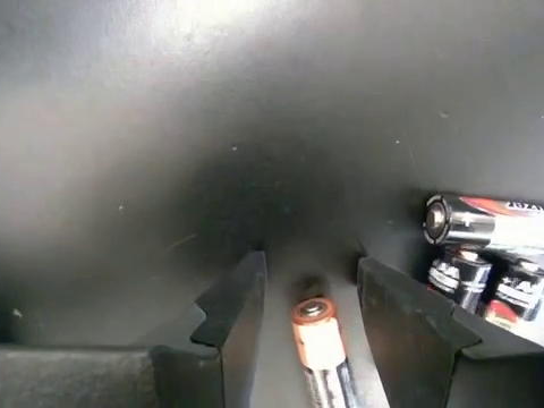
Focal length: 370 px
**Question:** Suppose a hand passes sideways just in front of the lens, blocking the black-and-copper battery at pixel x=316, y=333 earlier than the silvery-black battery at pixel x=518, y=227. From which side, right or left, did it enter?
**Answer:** Left

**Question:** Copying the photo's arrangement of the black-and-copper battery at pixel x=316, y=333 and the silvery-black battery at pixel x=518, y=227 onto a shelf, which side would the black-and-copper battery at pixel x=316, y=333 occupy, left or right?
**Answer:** Left

